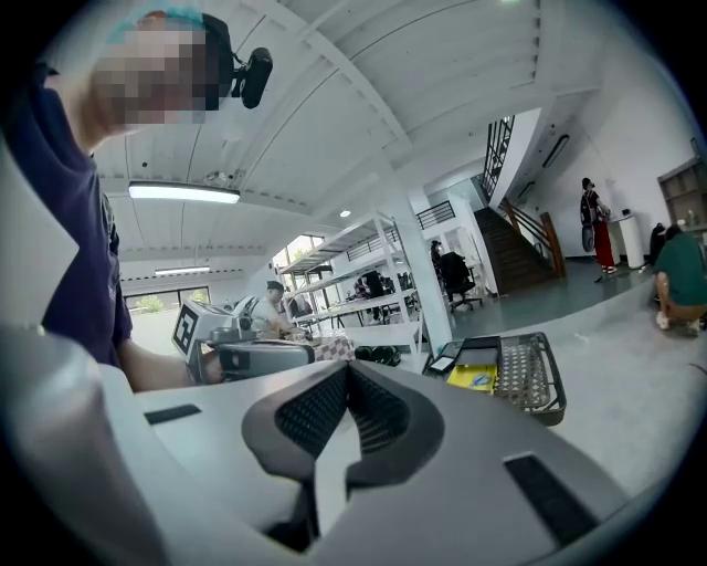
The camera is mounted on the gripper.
How far does the box at (475,379) lie from the point of view of this shot?
A: 0.12 m
B: 0.33 m
C: 0.56 m
D: 0.20 m
C
what is distance of the spot at (260,208) to the camera
A: 2.20 m
B: 0.66 m
C: 0.98 m
D: 1.47 m
A
the spot at (285,157) vs the spot at (363,163), which is further away
A: the spot at (285,157)
B: the spot at (363,163)
B
What depth would a depth sensor at the camera report for the spot at (418,290)?
A: 1.87 m
B: 0.86 m
A
What's the camera depth reading for the spot at (432,347)?
A: 2.58 m
B: 1.81 m
C: 3.68 m
B
what depth is the spot at (369,348) at
A: 4.46 m
B: 9.43 m
C: 2.11 m
D: 19.92 m
C
How far is the spot at (260,208) to the box at (475,379)?
A: 2.00 m
B: 2.93 m
C: 0.93 m
D: 1.36 m
B
